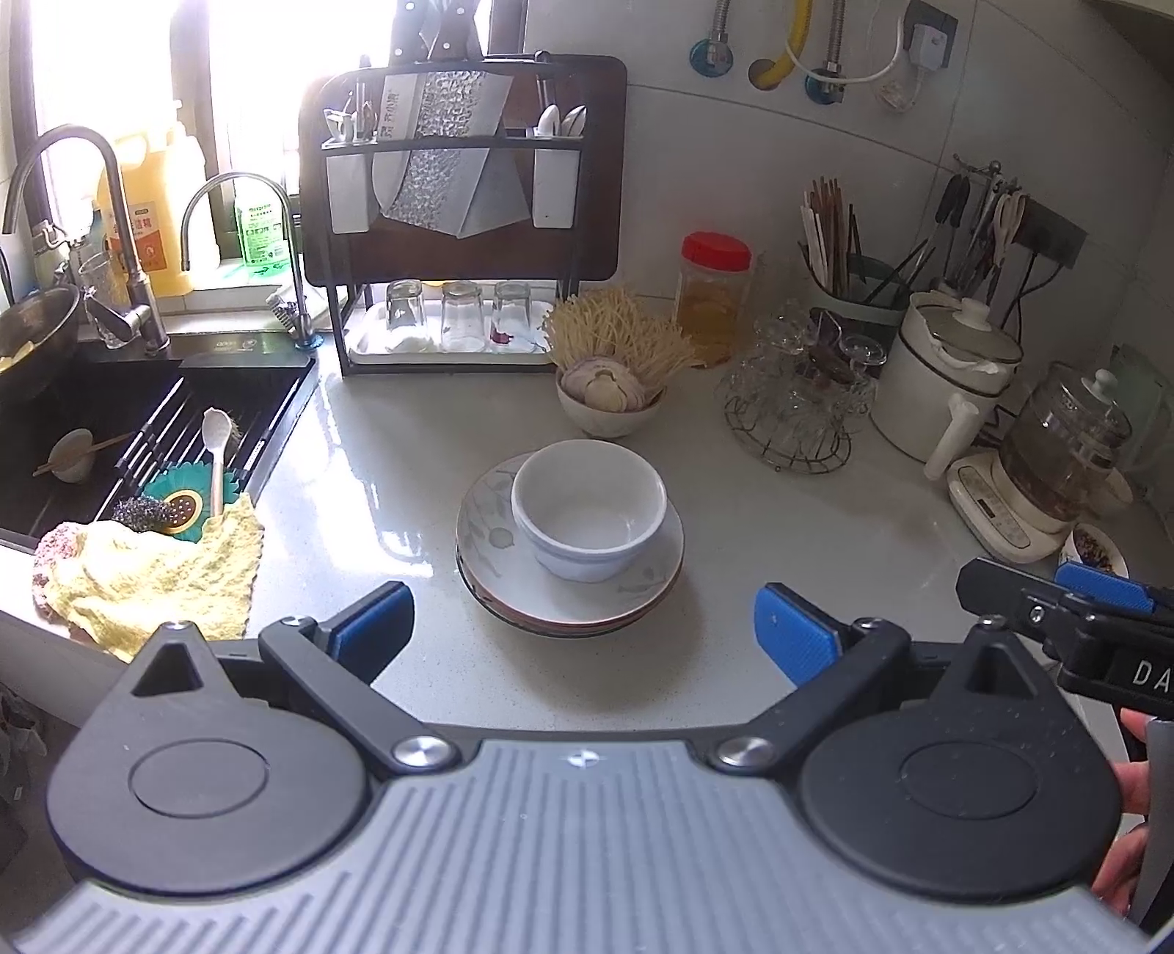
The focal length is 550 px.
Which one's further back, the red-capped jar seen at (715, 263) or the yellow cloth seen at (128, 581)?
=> Probably the red-capped jar.
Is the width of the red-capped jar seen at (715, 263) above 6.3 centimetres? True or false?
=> true
